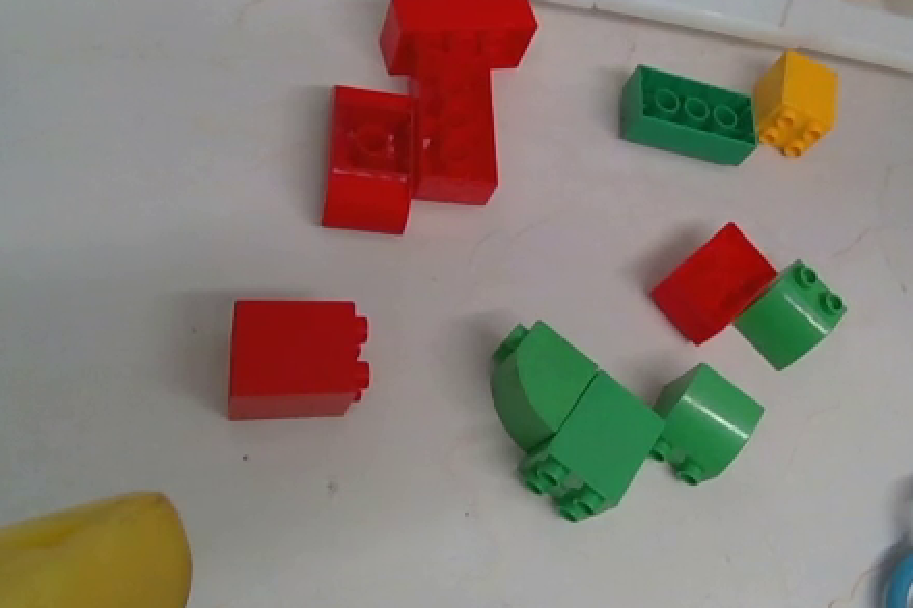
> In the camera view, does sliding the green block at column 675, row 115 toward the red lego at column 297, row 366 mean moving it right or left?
left
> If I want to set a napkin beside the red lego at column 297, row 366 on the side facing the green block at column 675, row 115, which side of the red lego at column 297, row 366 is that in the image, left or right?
right
